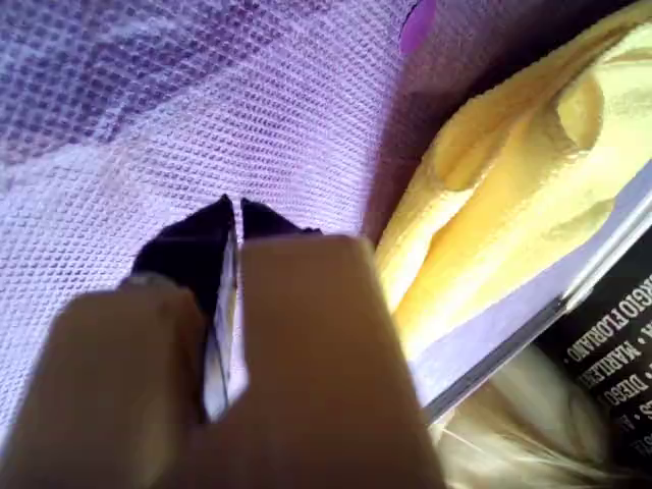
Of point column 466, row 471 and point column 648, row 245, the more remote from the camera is point column 466, row 471.
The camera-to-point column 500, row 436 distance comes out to 0.899m.
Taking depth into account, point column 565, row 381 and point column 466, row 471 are 0.236m apart.
